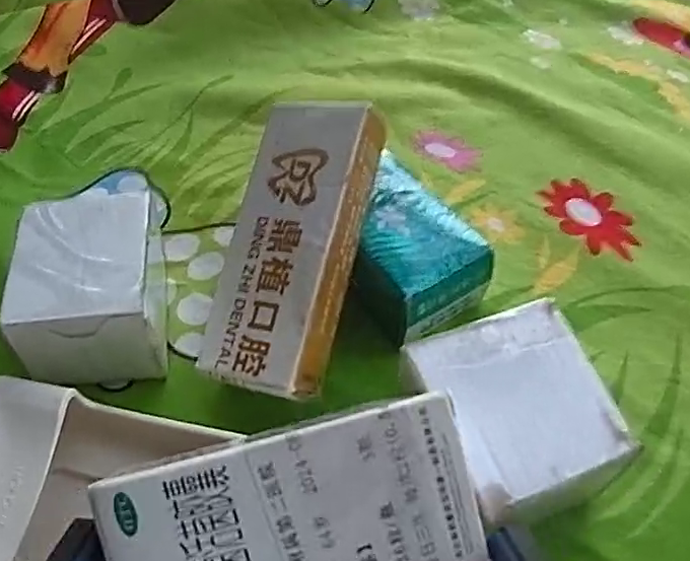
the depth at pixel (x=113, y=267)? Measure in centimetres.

15.1cm

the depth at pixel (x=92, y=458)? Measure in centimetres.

14.8cm

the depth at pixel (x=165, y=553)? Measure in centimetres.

9.2cm

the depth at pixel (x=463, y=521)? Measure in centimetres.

10.4cm

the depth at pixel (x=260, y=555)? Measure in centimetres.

9.6cm

